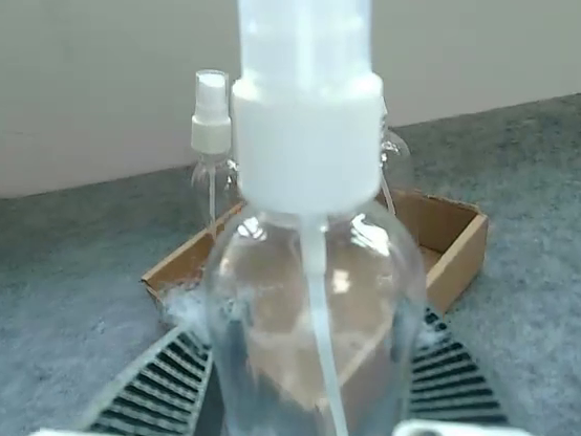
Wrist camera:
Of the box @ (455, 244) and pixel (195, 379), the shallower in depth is pixel (195, 379).
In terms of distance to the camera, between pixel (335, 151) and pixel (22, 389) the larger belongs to pixel (22, 389).
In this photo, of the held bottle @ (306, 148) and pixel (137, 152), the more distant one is pixel (137, 152).
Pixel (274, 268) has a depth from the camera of 3.1 inches.
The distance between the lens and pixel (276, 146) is 2.8 inches.
